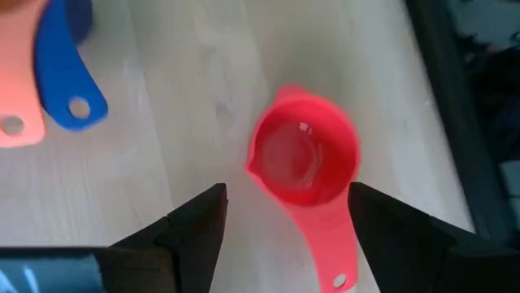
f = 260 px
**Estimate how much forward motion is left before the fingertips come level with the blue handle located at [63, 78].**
About 5.2 cm.

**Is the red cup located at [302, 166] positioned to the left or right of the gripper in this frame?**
Right.

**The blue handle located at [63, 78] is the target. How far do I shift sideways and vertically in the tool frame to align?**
Left: 12.0 cm; up: 4.1 cm.

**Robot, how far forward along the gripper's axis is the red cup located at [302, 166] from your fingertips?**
About 9.4 cm.

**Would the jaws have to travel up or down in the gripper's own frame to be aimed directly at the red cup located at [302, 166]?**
Down.

